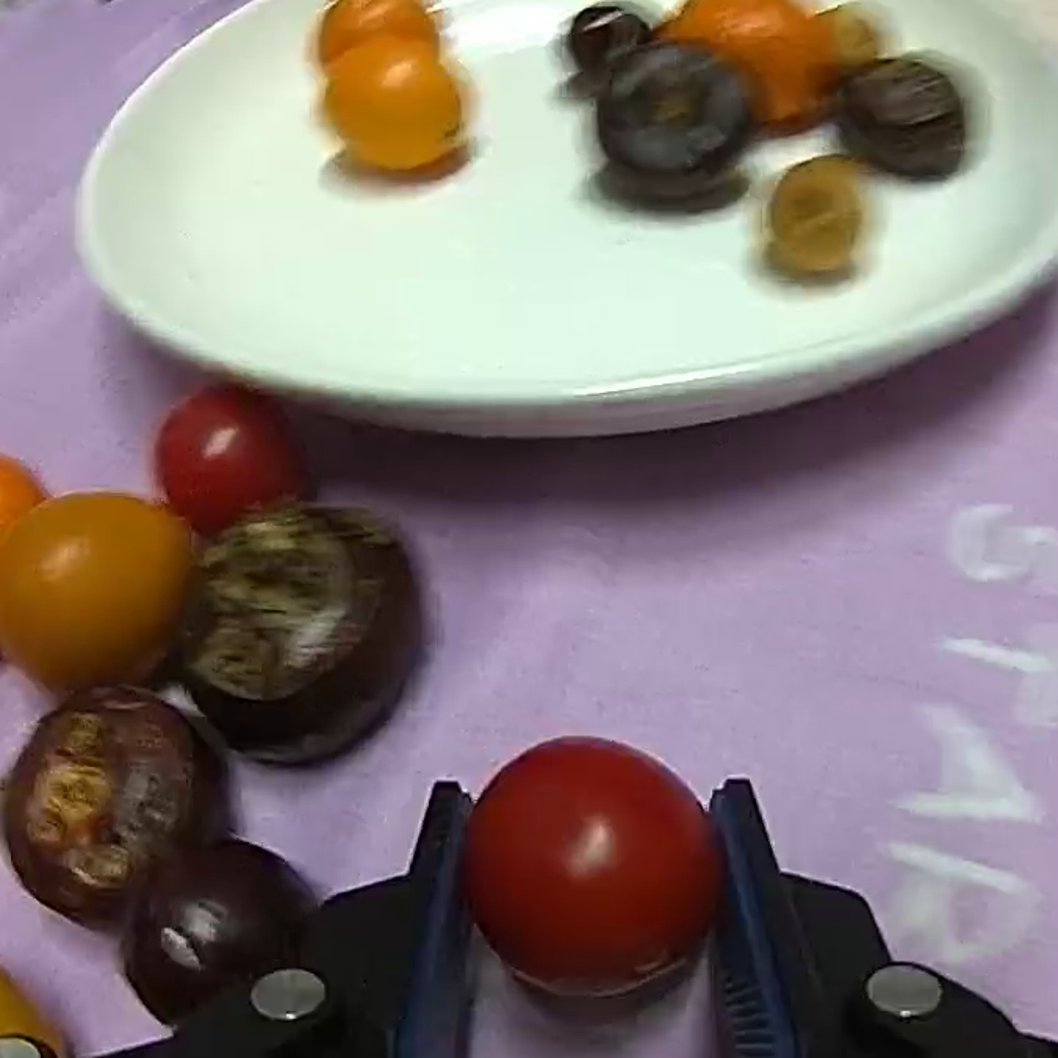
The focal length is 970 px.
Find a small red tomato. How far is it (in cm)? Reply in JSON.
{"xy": [590, 856], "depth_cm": 10.3}
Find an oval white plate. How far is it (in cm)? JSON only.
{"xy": [503, 298], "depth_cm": 20.1}
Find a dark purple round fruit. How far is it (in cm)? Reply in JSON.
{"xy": [224, 913], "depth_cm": 11.1}
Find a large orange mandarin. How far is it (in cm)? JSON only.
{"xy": [94, 573], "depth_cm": 14.0}
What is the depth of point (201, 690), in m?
0.14
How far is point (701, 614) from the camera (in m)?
0.16
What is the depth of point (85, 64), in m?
0.35
